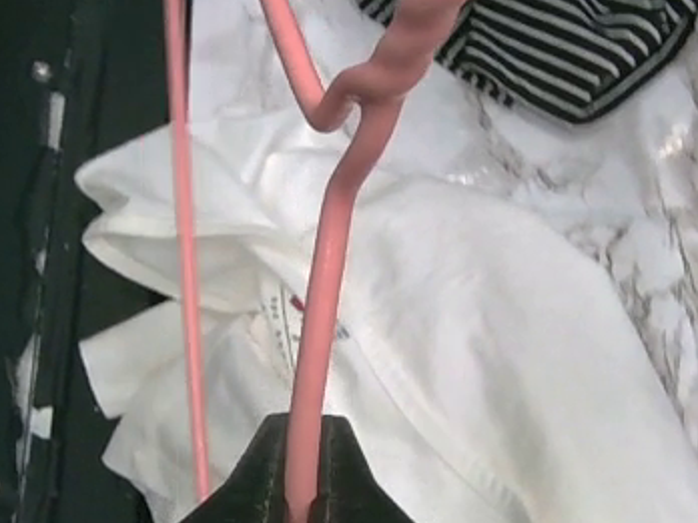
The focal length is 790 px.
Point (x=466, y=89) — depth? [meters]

0.467m

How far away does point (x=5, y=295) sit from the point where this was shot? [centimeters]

42.3cm

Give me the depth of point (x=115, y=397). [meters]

0.378m

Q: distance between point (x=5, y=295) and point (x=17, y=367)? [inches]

1.6in

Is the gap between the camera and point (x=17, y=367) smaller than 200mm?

No

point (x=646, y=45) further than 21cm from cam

Yes

